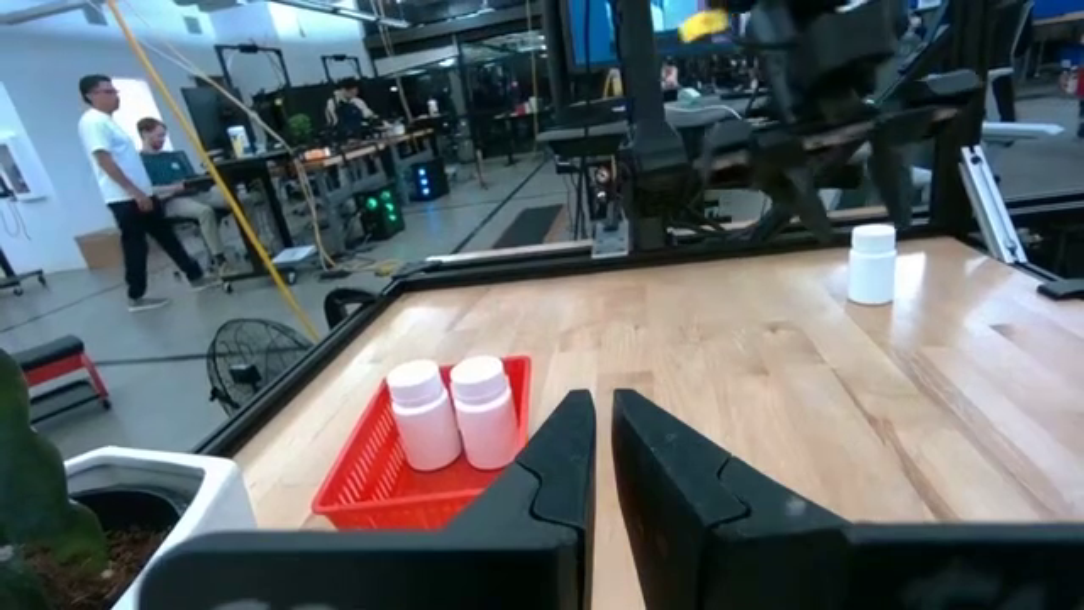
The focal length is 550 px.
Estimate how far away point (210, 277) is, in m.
4.459
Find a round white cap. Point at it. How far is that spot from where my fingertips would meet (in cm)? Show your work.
Where the fingertips would meet: at (597, 407), depth ~ 11.0 cm
Round white cap: at (480, 380), depth ~ 35.7 cm
Forward = object depth - fingertip depth = 35.7 - 11.0 = 24.7 cm
Right of the fingertips ~ -5.3 cm
Down from the fingertips ~ 2.6 cm
Straight-line distance = sqrt(forward**2 + right**2 + down**2) = sqrt(24.7**2 + (-5.3)**2 + 2.6**2) = 25.4 cm
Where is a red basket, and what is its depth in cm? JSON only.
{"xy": [385, 482], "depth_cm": 36.2}
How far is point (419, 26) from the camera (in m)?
4.421
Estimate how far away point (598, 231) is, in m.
0.823
